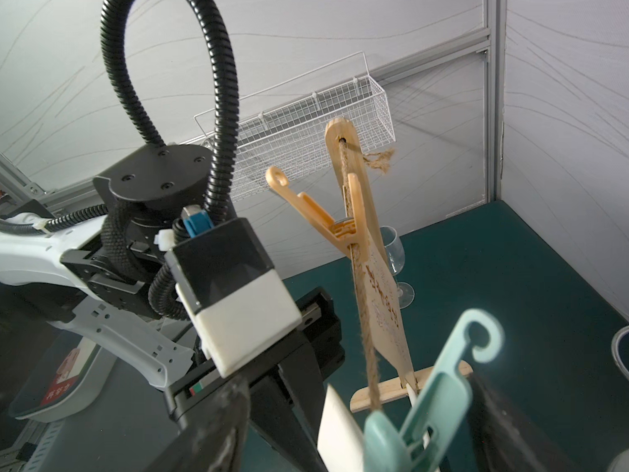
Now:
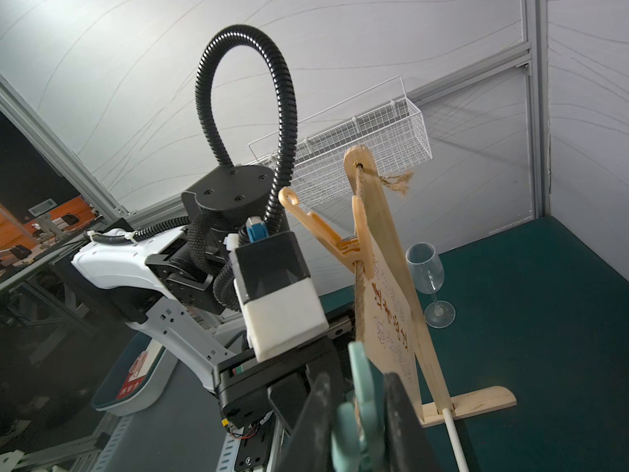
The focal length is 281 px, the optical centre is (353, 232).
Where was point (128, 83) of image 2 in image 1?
[33, 32]
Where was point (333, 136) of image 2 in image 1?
[291, 112]
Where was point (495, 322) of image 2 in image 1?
[449, 302]
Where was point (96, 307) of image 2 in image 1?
[4, 306]
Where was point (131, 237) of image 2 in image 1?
[42, 227]
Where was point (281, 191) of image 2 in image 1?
moved
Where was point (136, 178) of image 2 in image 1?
[53, 151]
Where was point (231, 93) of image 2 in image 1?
[171, 56]
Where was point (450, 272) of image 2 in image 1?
[410, 254]
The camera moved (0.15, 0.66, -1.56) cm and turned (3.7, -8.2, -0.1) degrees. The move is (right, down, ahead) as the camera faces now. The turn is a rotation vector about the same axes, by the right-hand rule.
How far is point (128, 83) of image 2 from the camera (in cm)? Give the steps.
In image 1: (33, 32)
Lens distortion: small, but non-square pixels can throw off triangulation
Depth ≈ 55.6 cm
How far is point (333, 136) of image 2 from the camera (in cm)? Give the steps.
In image 1: (291, 112)
Lens distortion: small, but non-square pixels can throw off triangulation
Depth ≈ 62.1 cm
